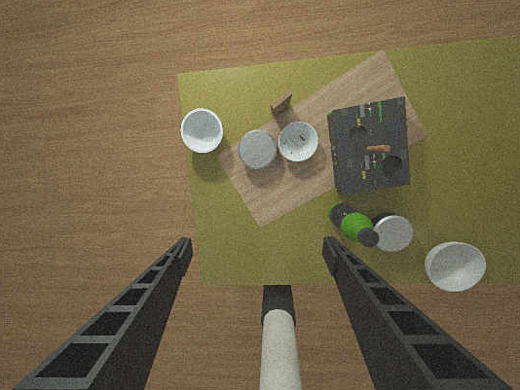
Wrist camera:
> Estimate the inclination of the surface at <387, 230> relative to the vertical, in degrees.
90°.
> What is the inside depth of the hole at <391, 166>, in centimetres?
1.4 cm.
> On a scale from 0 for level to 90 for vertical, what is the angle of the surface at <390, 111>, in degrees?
0°.
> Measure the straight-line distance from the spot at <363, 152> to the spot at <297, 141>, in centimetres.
13.8 cm.
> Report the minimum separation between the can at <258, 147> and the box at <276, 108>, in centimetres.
4.0 cm.
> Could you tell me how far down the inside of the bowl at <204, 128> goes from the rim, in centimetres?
4.4 cm.
